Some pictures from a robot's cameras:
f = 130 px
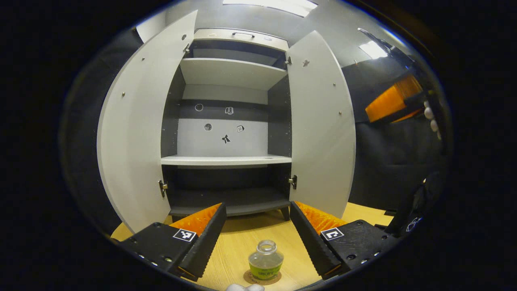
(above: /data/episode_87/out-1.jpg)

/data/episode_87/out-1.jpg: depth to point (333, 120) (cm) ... 28.0
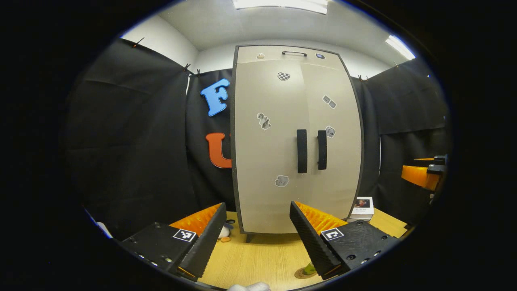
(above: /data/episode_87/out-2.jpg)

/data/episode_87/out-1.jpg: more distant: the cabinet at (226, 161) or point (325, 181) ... cabinet at (226, 161)
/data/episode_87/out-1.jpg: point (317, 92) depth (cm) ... 32.3
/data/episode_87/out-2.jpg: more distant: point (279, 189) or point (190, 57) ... point (190, 57)
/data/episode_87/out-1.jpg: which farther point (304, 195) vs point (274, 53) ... point (274, 53)
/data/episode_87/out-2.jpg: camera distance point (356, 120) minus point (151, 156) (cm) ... -29.0
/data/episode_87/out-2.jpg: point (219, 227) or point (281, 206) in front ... point (219, 227)
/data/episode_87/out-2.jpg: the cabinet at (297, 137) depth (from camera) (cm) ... 29.8
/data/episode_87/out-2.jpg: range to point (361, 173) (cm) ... 29.0
